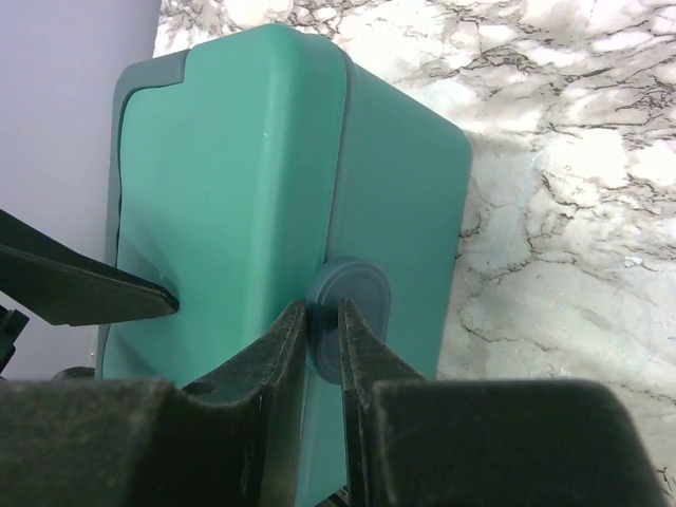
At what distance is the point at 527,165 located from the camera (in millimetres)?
232

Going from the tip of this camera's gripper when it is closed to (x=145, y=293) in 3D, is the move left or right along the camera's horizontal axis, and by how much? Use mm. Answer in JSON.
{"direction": "left", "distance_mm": 77}

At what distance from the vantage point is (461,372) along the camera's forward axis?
0.257 m

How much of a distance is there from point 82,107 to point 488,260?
567mm

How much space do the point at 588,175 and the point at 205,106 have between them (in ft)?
0.621

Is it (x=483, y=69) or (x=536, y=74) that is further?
(x=483, y=69)

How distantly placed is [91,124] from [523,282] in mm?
588

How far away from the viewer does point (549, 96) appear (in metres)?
0.225

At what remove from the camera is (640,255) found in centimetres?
19.8

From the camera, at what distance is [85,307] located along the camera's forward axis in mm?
185

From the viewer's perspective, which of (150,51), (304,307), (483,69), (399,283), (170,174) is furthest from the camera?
(150,51)

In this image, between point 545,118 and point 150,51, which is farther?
point 150,51

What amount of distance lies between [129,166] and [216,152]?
0.263 ft

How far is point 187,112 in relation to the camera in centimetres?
17.6

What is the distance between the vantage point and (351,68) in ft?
0.500

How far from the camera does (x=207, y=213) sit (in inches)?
6.49

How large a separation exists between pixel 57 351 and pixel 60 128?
33.9 centimetres

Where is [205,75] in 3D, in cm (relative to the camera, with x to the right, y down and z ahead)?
(-5.5, -7.3, 16.6)

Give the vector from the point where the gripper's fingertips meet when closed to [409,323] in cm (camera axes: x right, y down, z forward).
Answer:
(4.3, 1.7, 7.2)

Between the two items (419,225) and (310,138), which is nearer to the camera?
(310,138)

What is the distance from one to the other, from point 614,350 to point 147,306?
22.3 centimetres

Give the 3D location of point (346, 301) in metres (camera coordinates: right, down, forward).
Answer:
(0.002, 0.016, 0.141)

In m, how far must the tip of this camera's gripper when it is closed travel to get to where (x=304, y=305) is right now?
0.012

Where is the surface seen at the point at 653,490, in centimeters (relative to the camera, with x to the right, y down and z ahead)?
(2.2, 1.7, 2.9)

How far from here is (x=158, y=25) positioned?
53.1 cm

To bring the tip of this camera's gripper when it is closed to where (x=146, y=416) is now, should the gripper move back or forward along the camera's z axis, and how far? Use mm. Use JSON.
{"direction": "back", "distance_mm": 115}

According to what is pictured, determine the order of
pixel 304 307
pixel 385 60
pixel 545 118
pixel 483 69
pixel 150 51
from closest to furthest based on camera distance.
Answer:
pixel 304 307 → pixel 545 118 → pixel 483 69 → pixel 385 60 → pixel 150 51
